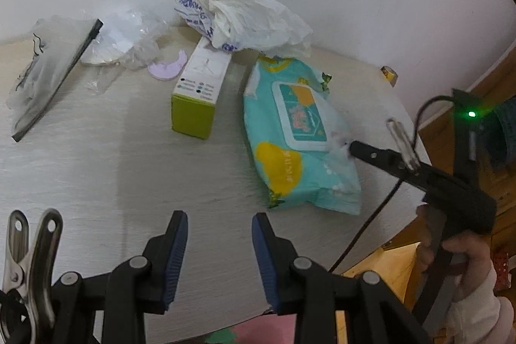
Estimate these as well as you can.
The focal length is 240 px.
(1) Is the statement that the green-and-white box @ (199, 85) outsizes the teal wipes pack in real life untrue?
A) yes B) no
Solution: A) yes
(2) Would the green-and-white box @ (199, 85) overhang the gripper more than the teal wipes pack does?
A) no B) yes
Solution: A) no
